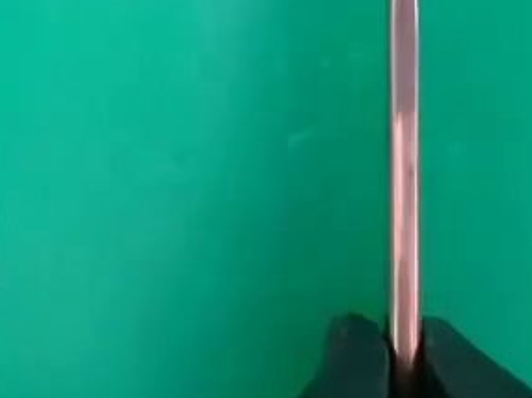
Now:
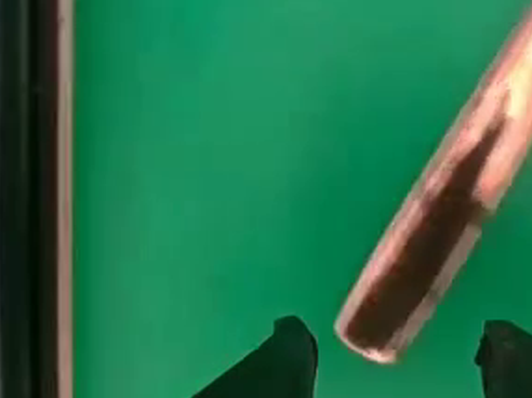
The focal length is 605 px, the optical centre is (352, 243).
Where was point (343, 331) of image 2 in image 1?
moved
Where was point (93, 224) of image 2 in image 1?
out of view
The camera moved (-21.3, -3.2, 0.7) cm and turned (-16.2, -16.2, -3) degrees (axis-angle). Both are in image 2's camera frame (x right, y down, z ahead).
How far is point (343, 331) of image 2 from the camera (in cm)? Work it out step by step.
Same point in image 1: it moved, so can't triangulate
Depth by eye ≈ 12.0 cm
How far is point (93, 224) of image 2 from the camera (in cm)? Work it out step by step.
Same point in image 1: out of view, so can't triangulate
Depth by eye ≈ 13.1 cm
